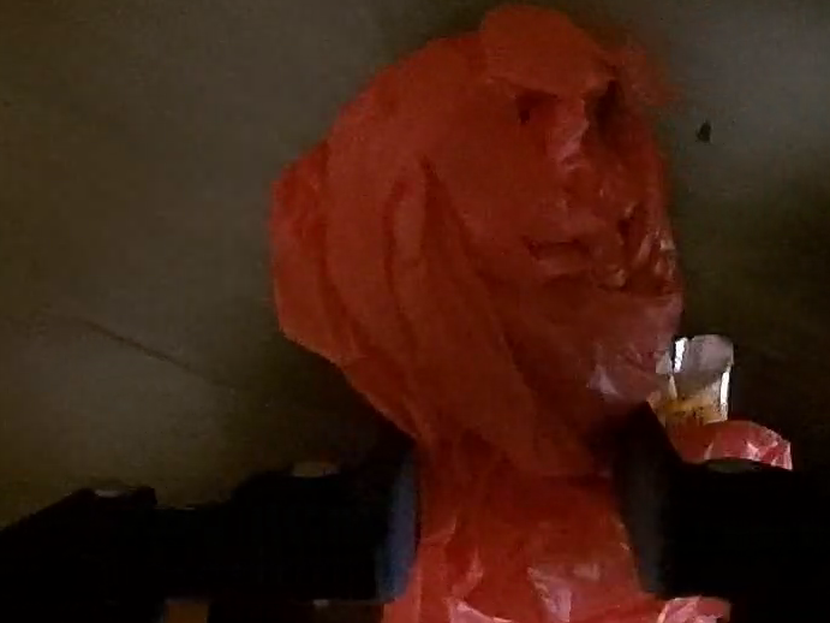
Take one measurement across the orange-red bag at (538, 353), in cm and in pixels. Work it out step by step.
Physical span ≈ 4.5 cm
Edges: (347, 375), (669, 339)
Apparent span = √((669 − 347)² + (375 − 339)²) = 324 px
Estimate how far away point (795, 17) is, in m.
0.168
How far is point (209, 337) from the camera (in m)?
0.179
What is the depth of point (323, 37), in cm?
16.6
